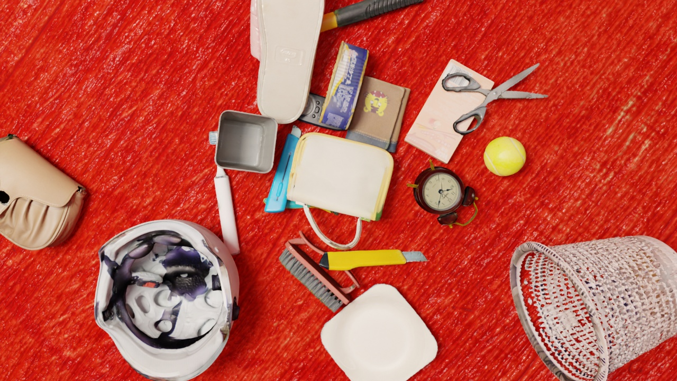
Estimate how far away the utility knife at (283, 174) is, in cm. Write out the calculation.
Opposite edges: (299, 128), (269, 212)
Actual span parallel to the image plane ≈ 15.4 cm
Apparent span = sqrt((299 - 269)^2 + (212 - 128)^2) = 89 px
Focal length ≈ 490 px
Depth = focal length * actual span / apparent span = 490 * 15.4 / 89 = 84.8 cm
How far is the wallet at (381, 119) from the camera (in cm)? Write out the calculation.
Opposite edges: (388, 82), (370, 144)
Actual span parallel to the image plane ≈ 11.0 cm
Apparent span = sqrt((388 - 370)^2 + (144 - 82)^2) = 65 px
Depth = focal length * actual span / apparent span = 490 * 11.0 / 65 = 82.9 cm
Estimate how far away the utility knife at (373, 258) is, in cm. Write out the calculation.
Opposite edges: (319, 262), (425, 256)
Actual span parallel to the image plane ≈ 18.0 cm
Apparent span = sqrt((425 - 319)^2 + (262 - 256)^2) = 106 px
Depth = focal length * actual span / apparent span = 490 * 18.0 / 106 = 83.2 cm
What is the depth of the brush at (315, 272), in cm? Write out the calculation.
Opposite edges: (285, 244), (350, 301)
Actual span parallel to the image plane ≈ 14.8 cm
Apparent span = sqrt((350 - 285)^2 + (301 - 244)^2) = 86 px
Depth = focal length * actual span / apparent span = 490 * 14.8 / 86 = 84.3 cm
